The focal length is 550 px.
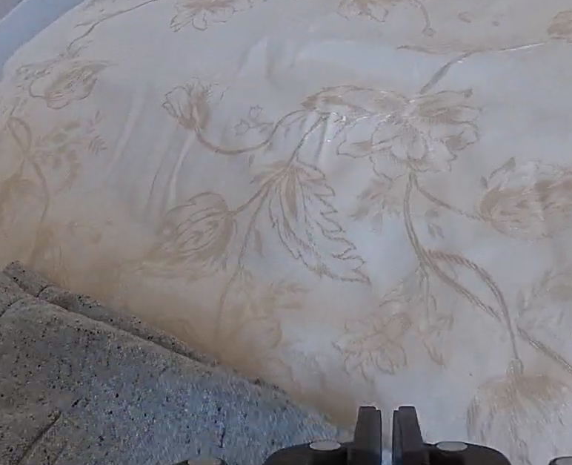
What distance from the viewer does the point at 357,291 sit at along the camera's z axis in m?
0.24

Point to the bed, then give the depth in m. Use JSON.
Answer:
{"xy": [454, 104], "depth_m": 0.296}

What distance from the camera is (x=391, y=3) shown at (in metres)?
0.37

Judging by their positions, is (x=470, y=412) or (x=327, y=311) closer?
(x=470, y=412)

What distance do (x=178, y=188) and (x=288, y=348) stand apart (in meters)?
0.12

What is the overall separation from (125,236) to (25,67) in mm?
271

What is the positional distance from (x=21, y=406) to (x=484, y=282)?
0.682ft

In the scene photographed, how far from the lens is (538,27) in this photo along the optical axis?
329 millimetres

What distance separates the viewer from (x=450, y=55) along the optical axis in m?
0.32

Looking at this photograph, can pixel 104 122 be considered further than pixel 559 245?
Yes

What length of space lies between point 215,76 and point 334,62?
0.08 meters

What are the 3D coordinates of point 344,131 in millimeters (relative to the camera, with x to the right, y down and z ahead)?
(31, -56, 300)

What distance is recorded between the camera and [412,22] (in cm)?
35.3

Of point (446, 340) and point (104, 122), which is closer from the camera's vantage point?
point (446, 340)

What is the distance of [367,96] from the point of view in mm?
313

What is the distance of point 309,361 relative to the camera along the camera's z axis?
0.741 ft

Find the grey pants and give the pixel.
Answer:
(47,401)

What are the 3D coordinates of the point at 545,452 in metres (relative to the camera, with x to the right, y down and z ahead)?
(0.097, 0.083, 0.179)

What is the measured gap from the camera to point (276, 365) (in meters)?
0.23
